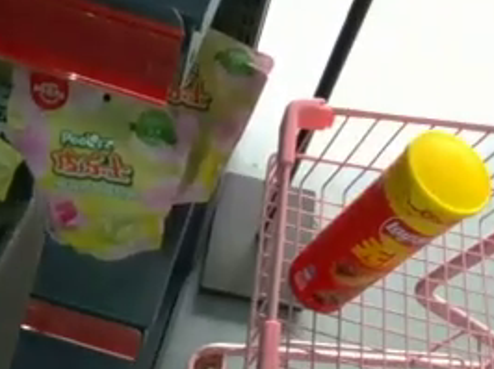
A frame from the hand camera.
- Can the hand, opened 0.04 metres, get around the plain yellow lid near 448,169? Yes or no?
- No
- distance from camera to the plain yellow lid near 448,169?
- I'd say 16.8 inches.
